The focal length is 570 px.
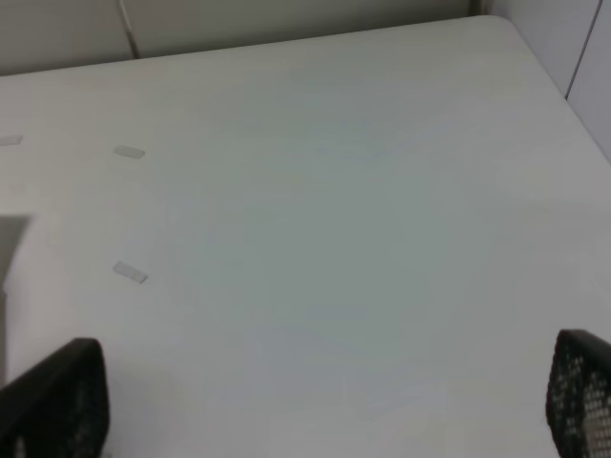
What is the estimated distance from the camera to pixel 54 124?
616 millimetres

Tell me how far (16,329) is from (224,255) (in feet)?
0.545

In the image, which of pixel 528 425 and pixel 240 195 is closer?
pixel 528 425

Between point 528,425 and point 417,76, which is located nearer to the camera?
point 528,425

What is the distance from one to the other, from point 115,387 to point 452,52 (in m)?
0.479

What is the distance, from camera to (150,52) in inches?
27.97

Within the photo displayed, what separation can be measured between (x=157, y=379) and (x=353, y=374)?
13.8 cm

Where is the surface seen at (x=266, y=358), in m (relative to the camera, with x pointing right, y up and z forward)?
(-0.026, -0.090, 0.410)

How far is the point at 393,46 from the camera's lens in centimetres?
65.1

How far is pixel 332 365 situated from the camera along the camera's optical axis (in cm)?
40.1

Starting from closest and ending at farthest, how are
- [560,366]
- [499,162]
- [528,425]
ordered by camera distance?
[560,366] → [528,425] → [499,162]

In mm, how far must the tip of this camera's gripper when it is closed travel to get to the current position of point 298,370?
289

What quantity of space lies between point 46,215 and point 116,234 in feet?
0.252

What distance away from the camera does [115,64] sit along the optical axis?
0.682 m

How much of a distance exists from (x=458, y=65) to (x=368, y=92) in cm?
10.3

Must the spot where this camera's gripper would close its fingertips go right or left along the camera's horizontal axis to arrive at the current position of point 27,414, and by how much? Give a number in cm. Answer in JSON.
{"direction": "left", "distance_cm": 4.8}

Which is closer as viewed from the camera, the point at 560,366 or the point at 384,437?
the point at 560,366

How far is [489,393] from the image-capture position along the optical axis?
1.240 ft

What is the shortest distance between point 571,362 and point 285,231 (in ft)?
1.260

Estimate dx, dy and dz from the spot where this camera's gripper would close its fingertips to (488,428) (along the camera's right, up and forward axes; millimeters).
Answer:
(111, -92, 244)

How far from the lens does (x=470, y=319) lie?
0.415 m

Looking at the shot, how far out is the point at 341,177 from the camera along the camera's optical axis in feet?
1.714

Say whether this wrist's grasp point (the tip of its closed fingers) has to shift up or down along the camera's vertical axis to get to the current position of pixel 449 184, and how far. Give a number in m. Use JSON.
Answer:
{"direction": "up", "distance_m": 0.073}

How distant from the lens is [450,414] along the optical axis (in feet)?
1.218

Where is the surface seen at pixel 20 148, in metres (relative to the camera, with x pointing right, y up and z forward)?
(-0.290, 0.086, 0.595)

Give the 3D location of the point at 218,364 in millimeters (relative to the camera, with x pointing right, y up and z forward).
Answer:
(-61, -94, 411)

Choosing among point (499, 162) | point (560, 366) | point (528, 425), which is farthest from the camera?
point (499, 162)
